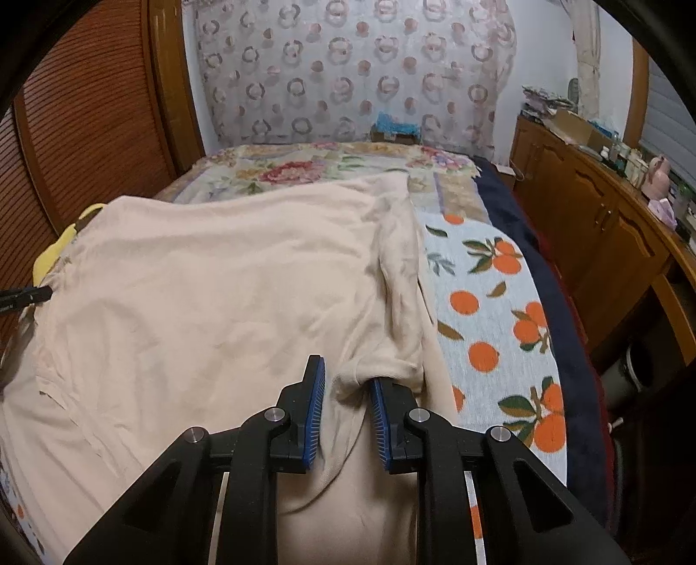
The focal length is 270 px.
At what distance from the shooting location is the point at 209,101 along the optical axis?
1.489 metres

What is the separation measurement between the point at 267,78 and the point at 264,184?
1.245 meters

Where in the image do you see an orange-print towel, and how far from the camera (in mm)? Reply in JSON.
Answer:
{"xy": [491, 312], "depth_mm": 180}

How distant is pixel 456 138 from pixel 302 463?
2.019 m

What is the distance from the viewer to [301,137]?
172.6 cm

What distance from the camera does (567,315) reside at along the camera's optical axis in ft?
1.554

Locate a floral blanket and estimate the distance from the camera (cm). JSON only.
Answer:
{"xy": [305, 167], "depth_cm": 98.8}

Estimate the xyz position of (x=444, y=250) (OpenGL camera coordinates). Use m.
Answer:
(0.084, 0.039, -0.222)

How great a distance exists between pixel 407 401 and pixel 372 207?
0.611 feet

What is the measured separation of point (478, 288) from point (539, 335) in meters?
0.063

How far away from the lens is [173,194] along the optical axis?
0.862 metres

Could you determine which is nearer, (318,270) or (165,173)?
(318,270)

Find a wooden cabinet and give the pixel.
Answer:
(600, 226)

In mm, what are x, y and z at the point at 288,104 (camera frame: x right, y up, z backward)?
(-422, 1375, -1533)

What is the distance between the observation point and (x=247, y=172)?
1007 mm

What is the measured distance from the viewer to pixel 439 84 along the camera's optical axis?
4.211 feet

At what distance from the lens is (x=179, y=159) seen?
1022 mm

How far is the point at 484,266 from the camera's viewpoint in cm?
21.0

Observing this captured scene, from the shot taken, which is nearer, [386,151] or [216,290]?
[216,290]

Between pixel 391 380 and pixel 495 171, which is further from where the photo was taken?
pixel 495 171
